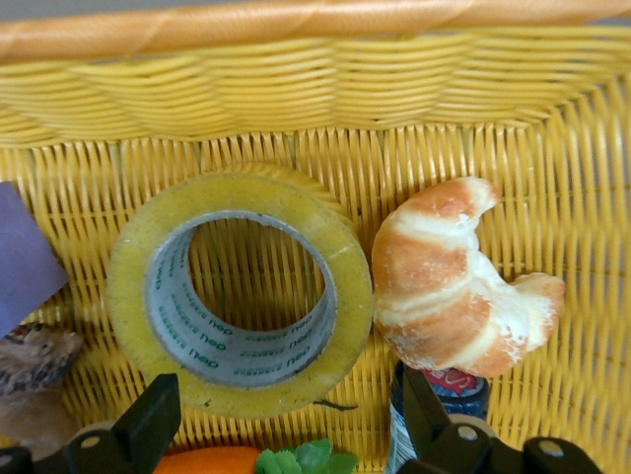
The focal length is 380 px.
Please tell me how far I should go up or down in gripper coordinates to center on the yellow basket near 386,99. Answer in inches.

Move the gripper 4.6 inches up.

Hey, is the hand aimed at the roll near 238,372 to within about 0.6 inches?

No

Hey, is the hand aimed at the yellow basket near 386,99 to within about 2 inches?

No

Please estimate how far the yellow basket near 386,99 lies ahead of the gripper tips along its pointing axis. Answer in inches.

0.2 inches more.

